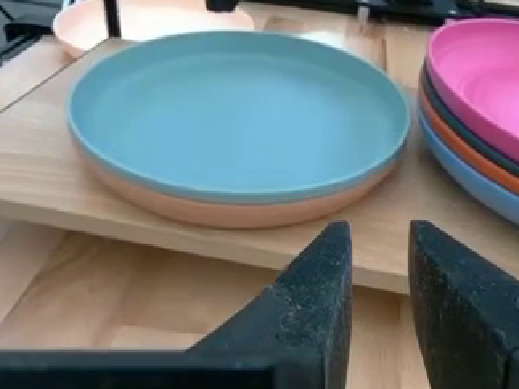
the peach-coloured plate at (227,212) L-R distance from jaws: Left by 0.058 m.
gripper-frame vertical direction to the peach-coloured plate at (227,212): Down.
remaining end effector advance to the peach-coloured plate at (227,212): 0.106 m.
